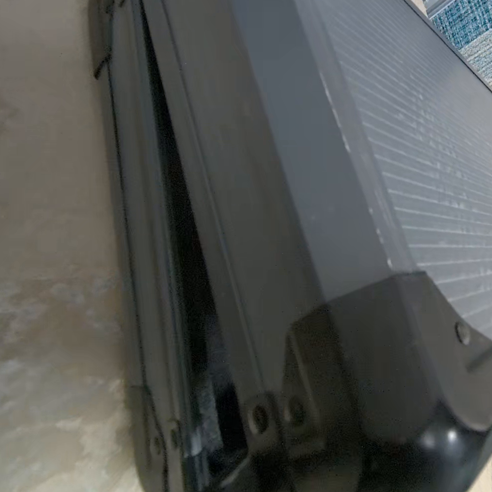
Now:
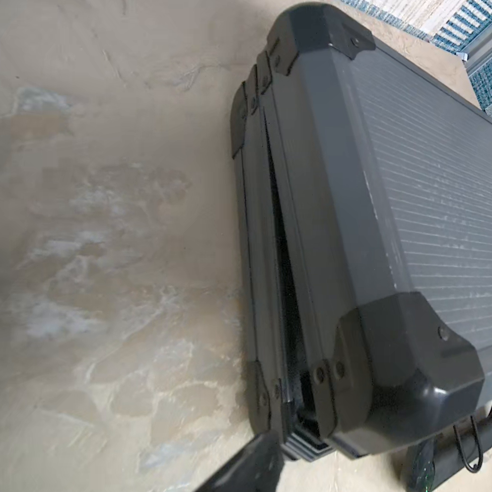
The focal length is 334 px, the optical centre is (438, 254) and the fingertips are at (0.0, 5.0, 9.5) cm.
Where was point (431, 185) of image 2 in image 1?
[415, 119]
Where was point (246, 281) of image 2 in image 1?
[125, 264]
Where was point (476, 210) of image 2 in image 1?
[468, 161]
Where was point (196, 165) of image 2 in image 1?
[28, 85]
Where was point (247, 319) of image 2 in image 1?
[129, 322]
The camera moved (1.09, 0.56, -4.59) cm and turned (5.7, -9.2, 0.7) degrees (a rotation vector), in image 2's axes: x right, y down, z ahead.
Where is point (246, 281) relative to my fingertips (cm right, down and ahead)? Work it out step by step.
In image 1: (125, 264)
Lens distortion: small
With the camera's turn undone = (125, 264) rotated by (-5.7, 9.2, -0.7) degrees = (212, 297)
Disparity in x = 212 - 246 = -34 px
Pixels from centre = 212 - 438 = -226 px
Depth = (focal length * move right - pixels from centre * move ahead) / disparity = (334 * 1.09 - (-226) * (-4.59)) / (-34) = (364.06 - 1037.34) / (-34) = -673.28 / (-34) = 19.8 cm
Right of the camera = (x - centre x) * depth / focal length = (246 - 438) * 19.8 / 334 = -11.4 cm
Down from the camera = (y - centre y) * depth / focal length = (281 - 254) * 19.8 / 334 = 1.6 cm
Offset = (right, down, depth) - fingertips = (-11.4, 1.6, 19.8) - (0.0, 5.0, 9.5) = (-11.4, -3.4, 10.3) cm
Would the fingertips close on that exact spot? no
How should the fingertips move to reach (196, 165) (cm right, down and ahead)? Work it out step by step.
In image 1: (28, 85)
Lens distortion: small
With the camera's turn undone = (28, 85) rotated by (-5.7, 9.2, -0.7) degrees = (151, 150)
Disparity in x = 151 - 196 = -45 px
Pixels from centre = 151 - 438 = -287 px
Depth = (focal length * move right - pixels from centre * move ahead) / disparity = (334 * 1.09 - (-287) * (-4.59)) / (-45) = (364.06 - 1317.33) / (-45) = -953.27 / (-45) = 21.2 cm
Right of the camera ≈ -15.3 cm
Down from the camera ≈ -5.3 cm
Offset = (right, down, depth) - fingertips = (-15.3, -5.3, 21.2) - (0.0, 5.0, 9.5) = (-15.3, -10.3, 11.7) cm
Would the fingertips close on that exact spot? no
